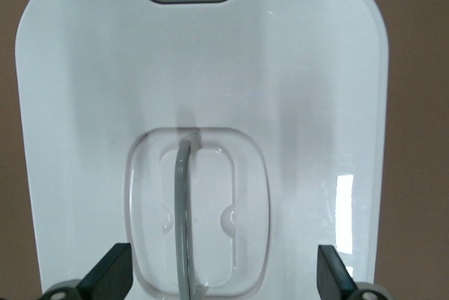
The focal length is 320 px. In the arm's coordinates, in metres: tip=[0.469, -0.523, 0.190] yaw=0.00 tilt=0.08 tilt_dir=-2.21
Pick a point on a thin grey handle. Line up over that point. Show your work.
Thin grey handle: at (192, 293)
Going straight down, the gripper lands at: (232, 224)
Offset right in the image ≈ -0.026 m
Offset up in the image ≈ -0.041 m
Image right, in the arm's axes = (cos(yaw), sin(yaw)) = (cos(0.00), sin(0.00)) = (1.000, 0.000)
Image up, in the arm's axes = (-sin(yaw), cos(yaw)) = (0.000, 1.000)
Move = offset right × image right + offset up × image up = -0.026 × (1.000, 0.000) + (-0.041) × (0.000, 1.000) = (-0.026, -0.041) m
Goal = tip + move = (0.469, -0.523) + (-0.026, -0.041) = (0.443, -0.564) m
Length of the move = √((-0.026)² + (-0.041)²) = 0.049 m
Lined up already (within 0.02 m)? 0.049 ≥ 0.02, so no
